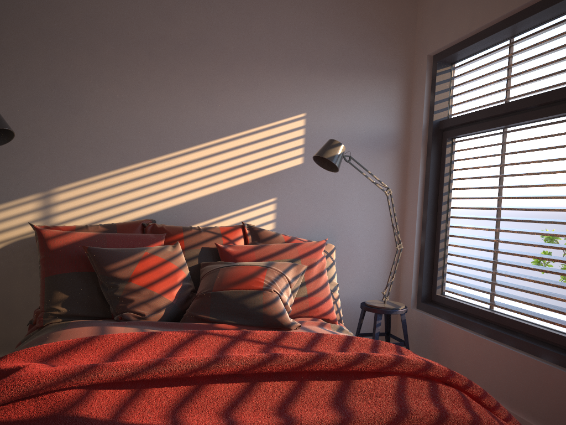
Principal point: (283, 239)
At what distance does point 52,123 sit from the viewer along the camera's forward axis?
127 inches

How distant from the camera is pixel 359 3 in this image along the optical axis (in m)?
3.72

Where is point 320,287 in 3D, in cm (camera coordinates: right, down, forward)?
(23, 29, 301)

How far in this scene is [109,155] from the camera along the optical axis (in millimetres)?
3338

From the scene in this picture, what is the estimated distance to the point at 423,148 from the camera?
3.75m

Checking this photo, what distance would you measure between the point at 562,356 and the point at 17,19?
376 centimetres

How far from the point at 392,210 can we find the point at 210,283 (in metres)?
1.83

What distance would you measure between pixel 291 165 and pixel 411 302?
1.42 metres

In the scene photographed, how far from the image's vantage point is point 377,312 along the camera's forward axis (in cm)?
338

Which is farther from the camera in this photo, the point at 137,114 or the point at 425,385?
the point at 137,114

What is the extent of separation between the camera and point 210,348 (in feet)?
6.17

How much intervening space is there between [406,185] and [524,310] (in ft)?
4.64

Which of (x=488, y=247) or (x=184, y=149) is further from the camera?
(x=184, y=149)

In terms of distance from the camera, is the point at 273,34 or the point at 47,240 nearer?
the point at 47,240

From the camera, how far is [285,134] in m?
3.65

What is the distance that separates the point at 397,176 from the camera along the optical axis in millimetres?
3918

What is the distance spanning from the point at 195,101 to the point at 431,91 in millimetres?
1773

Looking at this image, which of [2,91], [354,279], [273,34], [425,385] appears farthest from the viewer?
[354,279]

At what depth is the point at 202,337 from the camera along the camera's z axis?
1.94m

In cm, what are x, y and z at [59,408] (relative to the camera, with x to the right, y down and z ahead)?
(-65, 49, 141)

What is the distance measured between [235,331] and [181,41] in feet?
7.56

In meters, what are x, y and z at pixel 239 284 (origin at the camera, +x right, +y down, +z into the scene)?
(-0.23, 0.24, 2.63)

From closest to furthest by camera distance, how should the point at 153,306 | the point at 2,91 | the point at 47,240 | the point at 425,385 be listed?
the point at 425,385 → the point at 153,306 → the point at 47,240 → the point at 2,91
